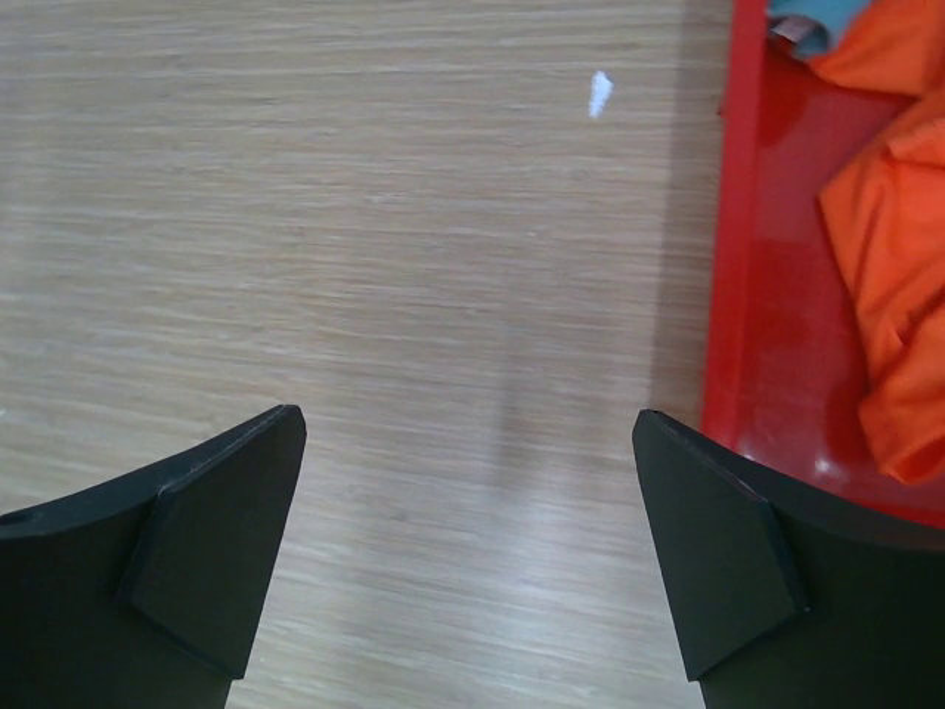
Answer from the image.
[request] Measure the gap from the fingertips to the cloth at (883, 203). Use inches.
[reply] about 10.2 inches
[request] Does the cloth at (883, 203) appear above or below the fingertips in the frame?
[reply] above
